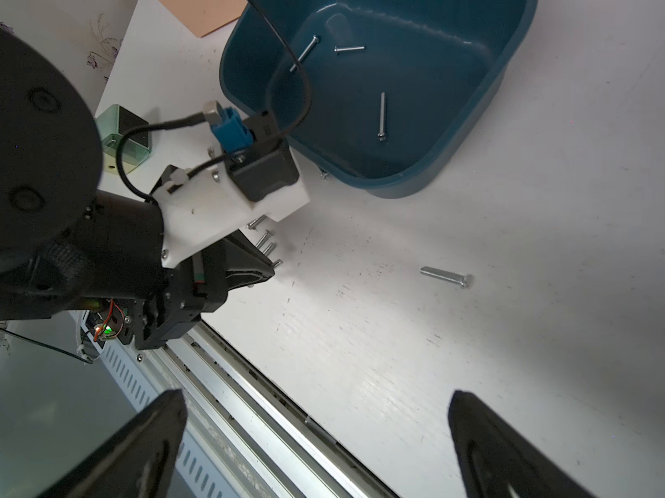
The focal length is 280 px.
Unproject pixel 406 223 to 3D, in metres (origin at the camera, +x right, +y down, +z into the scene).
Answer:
(0.061, -0.020, 0.243)

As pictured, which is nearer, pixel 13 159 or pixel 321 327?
pixel 13 159

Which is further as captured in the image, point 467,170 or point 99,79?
point 99,79

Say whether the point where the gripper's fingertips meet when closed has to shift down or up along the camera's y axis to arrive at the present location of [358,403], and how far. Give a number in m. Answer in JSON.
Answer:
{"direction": "down", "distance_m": 0.070}

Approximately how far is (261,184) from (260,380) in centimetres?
20.1

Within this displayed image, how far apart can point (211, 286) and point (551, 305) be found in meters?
0.225

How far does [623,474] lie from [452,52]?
0.966ft

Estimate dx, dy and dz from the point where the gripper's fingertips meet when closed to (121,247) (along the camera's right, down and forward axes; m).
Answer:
(-0.108, -0.051, 0.048)

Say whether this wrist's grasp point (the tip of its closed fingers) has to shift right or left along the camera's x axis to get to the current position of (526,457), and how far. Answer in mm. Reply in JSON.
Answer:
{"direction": "right", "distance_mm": 52}

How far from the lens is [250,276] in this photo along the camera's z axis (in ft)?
0.742

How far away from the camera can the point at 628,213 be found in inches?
7.51

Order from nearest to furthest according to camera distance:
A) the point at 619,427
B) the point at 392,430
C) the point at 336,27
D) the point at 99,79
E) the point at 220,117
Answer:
the point at 220,117 < the point at 619,427 < the point at 392,430 < the point at 336,27 < the point at 99,79

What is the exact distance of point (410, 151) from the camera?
249 mm

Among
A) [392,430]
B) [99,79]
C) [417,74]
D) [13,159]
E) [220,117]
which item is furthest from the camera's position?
[99,79]

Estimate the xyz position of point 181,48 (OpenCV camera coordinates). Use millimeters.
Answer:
(-238, -293, 419)

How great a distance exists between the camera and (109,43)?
530 millimetres

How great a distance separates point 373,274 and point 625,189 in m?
0.169

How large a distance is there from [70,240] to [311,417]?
221mm

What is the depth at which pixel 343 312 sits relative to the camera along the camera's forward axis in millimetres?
253

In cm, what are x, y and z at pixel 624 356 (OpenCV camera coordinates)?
(17.3, 6.0, 18.2)

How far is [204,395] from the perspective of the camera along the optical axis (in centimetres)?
30.2

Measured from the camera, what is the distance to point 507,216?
8.48 inches

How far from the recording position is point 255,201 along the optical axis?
170 mm

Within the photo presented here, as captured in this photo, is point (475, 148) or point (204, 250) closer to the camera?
point (204, 250)

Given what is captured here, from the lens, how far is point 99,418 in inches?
14.35

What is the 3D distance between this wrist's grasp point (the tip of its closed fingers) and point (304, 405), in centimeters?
18.1

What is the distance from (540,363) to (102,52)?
32.06 inches
